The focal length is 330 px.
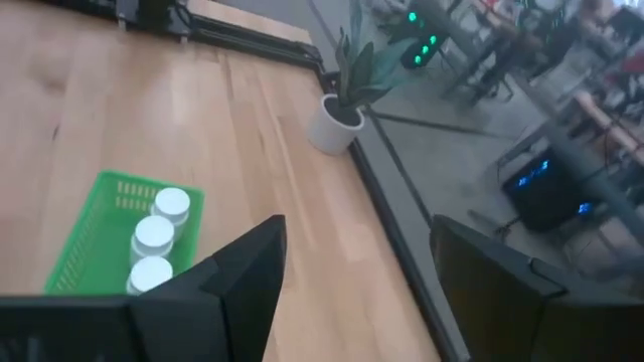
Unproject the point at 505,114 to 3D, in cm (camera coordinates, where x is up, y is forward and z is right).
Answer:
(83.6, 403.8, 230.0)

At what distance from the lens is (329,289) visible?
464 mm

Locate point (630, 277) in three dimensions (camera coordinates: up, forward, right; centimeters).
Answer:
(-74.6, 251.7, 240.7)

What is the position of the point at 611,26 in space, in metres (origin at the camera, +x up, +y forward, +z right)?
(1.450, 3.036, 2.724)

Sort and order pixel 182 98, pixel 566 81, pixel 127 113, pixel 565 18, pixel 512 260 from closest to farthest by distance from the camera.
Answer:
pixel 512 260 → pixel 127 113 → pixel 182 98 → pixel 565 18 → pixel 566 81

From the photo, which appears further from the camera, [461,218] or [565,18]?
[565,18]

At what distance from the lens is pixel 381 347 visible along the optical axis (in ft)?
1.461

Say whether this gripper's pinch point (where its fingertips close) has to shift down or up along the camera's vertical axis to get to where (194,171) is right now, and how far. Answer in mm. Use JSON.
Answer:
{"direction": "up", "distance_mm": 33}

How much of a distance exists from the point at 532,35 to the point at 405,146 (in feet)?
6.367

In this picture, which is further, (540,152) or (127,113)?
(540,152)

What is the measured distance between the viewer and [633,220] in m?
2.175

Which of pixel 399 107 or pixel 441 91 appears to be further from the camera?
pixel 441 91

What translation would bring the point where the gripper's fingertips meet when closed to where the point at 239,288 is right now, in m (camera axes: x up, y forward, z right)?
(-0.004, -0.042, -0.027)

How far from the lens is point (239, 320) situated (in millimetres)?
68

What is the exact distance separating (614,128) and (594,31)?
1334 millimetres

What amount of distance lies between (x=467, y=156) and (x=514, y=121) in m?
1.558

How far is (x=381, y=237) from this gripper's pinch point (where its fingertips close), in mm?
481

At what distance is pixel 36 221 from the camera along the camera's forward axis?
34.8 centimetres

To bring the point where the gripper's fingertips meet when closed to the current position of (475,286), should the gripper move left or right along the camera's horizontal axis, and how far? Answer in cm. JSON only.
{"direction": "right", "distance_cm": 2.3}

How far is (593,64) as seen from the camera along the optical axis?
3189 mm

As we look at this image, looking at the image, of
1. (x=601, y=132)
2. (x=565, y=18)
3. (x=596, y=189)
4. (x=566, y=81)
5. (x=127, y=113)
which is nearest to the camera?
(x=127, y=113)

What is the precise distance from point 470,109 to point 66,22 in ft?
12.811

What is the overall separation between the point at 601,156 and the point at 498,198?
81.3 cm

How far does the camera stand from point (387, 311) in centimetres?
48.5

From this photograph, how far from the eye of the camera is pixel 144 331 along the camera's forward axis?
0.127ft

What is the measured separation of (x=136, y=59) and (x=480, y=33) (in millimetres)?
3607

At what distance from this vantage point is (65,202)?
37.3 centimetres
